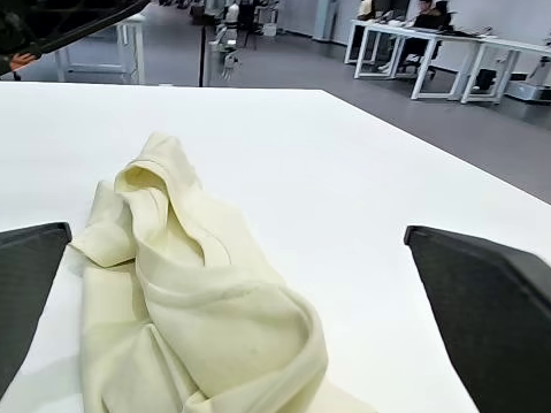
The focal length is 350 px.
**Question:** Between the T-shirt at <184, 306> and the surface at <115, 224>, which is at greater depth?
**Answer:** The surface at <115, 224>.

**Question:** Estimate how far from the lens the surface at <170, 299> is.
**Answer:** 164 millimeters.

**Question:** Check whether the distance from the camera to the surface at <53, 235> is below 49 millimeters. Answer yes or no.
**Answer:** No.

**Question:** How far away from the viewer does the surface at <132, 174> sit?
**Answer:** 227 millimeters.

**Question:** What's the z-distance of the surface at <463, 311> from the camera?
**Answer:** 80 millimeters.

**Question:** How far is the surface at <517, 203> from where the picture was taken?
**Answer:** 419 millimeters.

